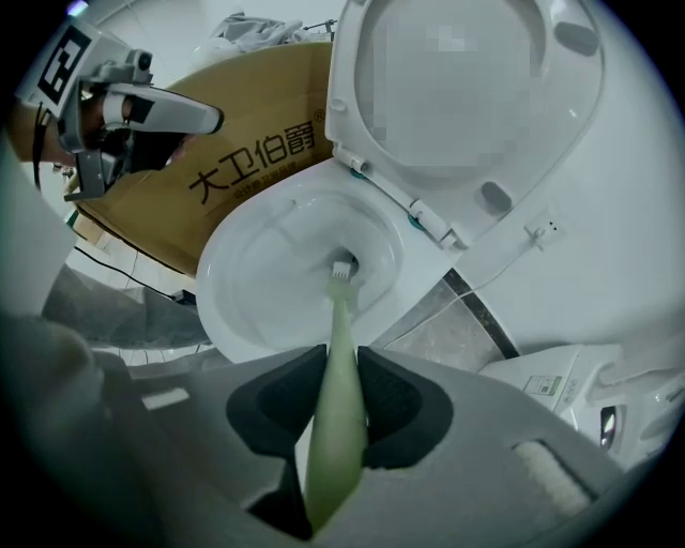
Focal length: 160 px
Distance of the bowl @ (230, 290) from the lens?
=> about 28.1 centimeters
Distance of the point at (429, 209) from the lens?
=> about 22.7 centimeters
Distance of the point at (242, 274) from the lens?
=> about 31.7 centimeters
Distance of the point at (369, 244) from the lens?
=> about 38.1 centimeters
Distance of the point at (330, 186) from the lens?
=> about 32.8 centimeters
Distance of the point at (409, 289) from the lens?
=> about 23.1 centimeters
